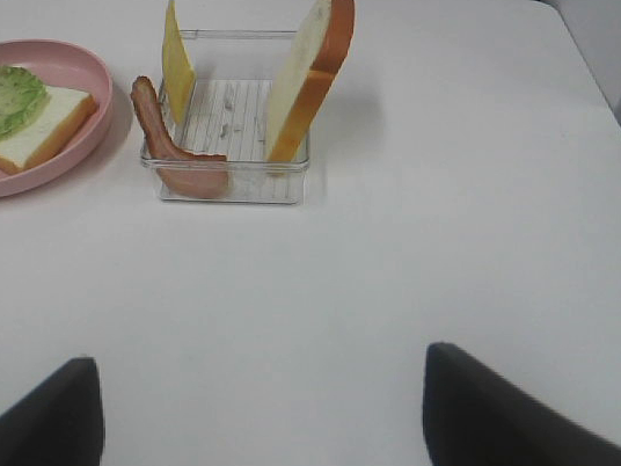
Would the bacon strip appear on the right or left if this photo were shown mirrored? Right
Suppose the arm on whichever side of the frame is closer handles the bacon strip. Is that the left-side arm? Yes
